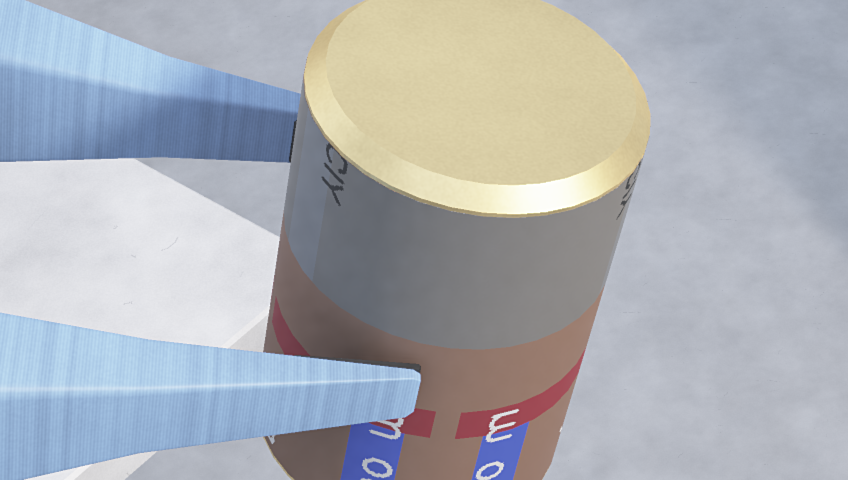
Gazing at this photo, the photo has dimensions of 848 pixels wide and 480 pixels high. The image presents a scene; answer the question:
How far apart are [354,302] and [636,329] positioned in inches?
66.38

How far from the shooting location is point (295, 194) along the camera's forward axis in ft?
1.458

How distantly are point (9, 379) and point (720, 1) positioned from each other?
2143 mm

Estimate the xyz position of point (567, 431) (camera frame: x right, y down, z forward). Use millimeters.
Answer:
(139, 186, 2019)

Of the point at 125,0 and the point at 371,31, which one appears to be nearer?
the point at 371,31

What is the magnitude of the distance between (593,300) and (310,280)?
62 mm

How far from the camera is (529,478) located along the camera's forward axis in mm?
487

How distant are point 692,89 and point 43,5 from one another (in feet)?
2.792

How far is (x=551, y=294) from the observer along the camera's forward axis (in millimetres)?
435

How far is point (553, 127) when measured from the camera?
1.402 ft

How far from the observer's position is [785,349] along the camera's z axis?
2.061m

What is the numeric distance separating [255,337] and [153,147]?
0.494 meters

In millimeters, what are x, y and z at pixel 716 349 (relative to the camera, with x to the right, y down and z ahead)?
(292, 109, 2073)

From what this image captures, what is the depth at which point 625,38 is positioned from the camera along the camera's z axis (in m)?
2.455

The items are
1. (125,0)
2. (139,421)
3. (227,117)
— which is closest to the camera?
(139,421)

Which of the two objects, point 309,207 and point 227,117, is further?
point 227,117

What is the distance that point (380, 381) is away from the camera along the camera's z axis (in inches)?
17.14

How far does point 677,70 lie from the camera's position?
2.399m

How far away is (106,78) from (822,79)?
6.399 ft

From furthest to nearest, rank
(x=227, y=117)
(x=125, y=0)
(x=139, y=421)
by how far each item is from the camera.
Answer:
(x=125, y=0) → (x=227, y=117) → (x=139, y=421)

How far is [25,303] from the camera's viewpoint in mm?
1010

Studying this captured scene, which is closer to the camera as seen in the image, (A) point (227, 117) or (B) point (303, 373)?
(B) point (303, 373)

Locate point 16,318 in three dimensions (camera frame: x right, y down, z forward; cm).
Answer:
(-8.2, 1.6, 42.0)
